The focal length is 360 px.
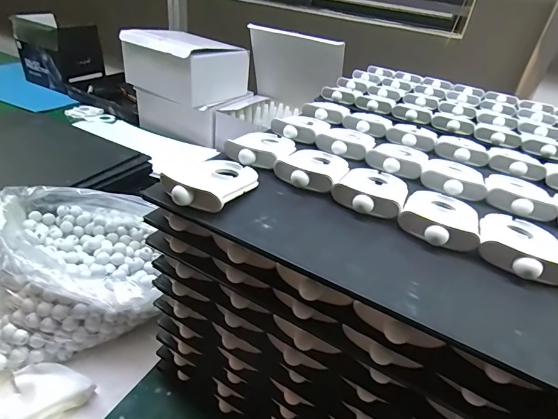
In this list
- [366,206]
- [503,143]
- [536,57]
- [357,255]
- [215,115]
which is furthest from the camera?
[536,57]

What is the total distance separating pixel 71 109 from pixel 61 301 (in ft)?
2.59

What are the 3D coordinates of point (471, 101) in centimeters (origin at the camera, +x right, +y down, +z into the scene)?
(33.7, -18.8, 63.3)

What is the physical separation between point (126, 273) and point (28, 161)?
1.430 feet

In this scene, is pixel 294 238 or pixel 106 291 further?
pixel 106 291

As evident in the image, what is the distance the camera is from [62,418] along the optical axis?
35.6 cm

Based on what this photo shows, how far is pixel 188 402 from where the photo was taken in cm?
38.5

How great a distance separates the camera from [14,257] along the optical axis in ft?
1.27

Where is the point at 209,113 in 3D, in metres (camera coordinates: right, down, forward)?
(-0.162, -0.223, 0.840)

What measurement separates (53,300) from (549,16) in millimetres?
1563

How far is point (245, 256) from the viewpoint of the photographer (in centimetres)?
26.2

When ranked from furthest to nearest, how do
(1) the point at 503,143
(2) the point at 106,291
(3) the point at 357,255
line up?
(1) the point at 503,143
(2) the point at 106,291
(3) the point at 357,255

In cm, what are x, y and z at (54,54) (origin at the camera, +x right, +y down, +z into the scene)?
(-63.4, -43.6, 102.1)

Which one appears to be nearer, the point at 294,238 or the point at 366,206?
the point at 294,238

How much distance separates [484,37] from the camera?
4.337 ft

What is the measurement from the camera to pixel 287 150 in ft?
1.19

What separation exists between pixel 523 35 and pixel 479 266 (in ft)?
4.52

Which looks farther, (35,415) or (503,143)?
(503,143)

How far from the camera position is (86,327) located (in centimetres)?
40.1

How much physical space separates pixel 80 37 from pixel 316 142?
99.5 centimetres

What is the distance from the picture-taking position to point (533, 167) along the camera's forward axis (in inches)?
15.51

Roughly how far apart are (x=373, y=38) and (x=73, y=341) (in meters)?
1.52

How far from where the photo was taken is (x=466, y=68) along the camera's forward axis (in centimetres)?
139.7
